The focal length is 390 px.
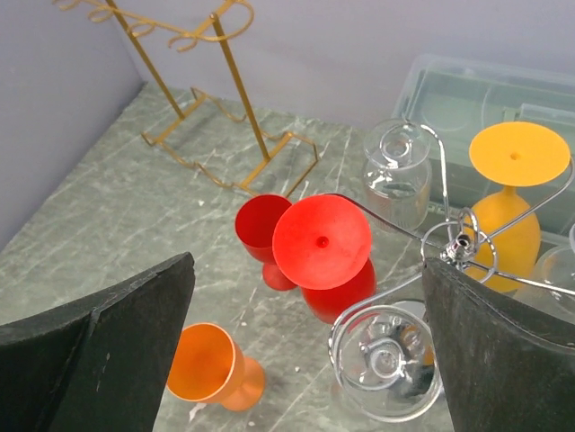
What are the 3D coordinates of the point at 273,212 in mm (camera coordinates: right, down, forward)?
(-19, -4, 555)

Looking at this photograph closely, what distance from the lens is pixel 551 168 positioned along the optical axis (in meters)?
0.29

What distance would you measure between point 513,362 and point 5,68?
899mm

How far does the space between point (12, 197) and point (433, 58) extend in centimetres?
81.4

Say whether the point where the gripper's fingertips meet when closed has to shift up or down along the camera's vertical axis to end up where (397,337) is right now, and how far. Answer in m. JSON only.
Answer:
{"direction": "down", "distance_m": 0.061}

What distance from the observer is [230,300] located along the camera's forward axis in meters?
0.65

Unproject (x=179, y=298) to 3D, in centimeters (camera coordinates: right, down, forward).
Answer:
(-3.7, 2.8, 13.8)

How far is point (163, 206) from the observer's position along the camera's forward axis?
78.0 centimetres

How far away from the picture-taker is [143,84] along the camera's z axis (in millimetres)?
1014

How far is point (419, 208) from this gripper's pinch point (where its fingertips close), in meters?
0.26

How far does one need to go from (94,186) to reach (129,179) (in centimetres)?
7.5

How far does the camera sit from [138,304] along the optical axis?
0.358 feet

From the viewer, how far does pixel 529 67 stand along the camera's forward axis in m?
0.54

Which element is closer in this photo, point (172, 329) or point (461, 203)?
point (172, 329)

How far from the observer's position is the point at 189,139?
34.13 inches

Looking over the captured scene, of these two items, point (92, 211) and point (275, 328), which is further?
point (92, 211)

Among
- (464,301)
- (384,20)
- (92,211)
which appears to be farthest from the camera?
(92,211)

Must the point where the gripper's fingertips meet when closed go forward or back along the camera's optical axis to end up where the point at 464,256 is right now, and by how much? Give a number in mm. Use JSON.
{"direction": "forward", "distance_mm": 132}

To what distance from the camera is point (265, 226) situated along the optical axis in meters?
0.56

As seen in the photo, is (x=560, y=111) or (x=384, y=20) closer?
(x=560, y=111)

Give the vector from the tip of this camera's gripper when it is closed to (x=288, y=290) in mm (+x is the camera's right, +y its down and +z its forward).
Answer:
(-4, 103, 493)

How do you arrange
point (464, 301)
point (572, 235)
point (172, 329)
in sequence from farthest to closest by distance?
point (572, 235), point (172, 329), point (464, 301)

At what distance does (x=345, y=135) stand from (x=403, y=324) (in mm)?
599

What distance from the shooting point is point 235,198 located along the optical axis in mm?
761

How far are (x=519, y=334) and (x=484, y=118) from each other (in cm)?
49.5

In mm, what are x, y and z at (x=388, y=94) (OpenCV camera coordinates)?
(186, -224, 701)

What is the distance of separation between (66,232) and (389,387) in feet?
2.43
